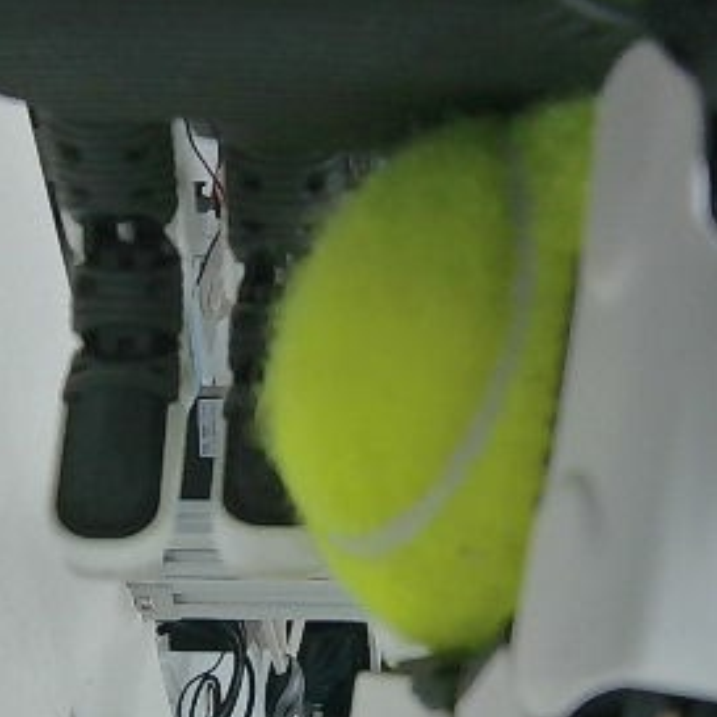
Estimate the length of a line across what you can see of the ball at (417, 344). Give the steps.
True size ≈ 4.2 cm
Edge pixels: (374, 618), (452, 125)
Size in pixels = √((452 - 374)² + (618 - 125)²) = 499 px
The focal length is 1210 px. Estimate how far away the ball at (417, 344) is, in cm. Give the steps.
Depth = focal length × true size / size in pixels = 1210 × 4.2 / 499 = 10.2 cm
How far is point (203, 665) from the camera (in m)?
0.945
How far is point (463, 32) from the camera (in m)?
0.089
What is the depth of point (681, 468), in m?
0.076
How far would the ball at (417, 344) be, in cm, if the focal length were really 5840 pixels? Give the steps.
Depth = focal length × true size / size in pixels = 5840 × 4.2 / 499 = 49.2 cm
